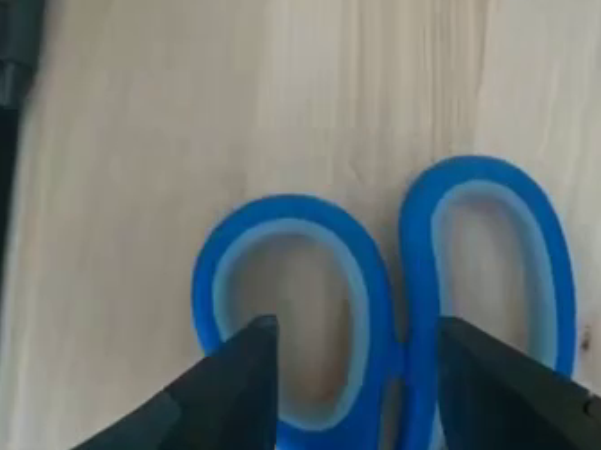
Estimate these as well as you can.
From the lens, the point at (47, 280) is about 0.12 metres away.
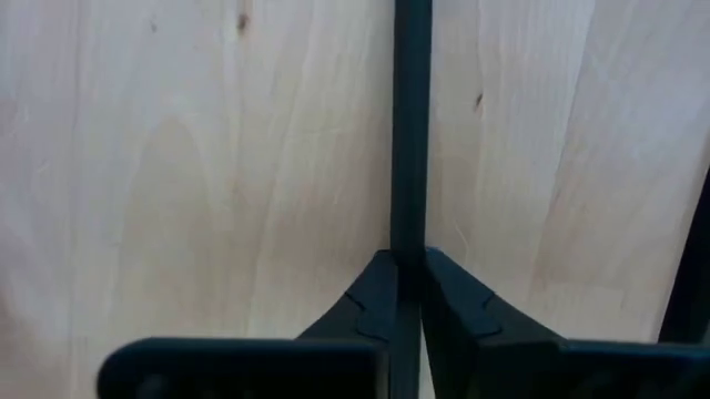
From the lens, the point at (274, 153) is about 0.10 metres away.
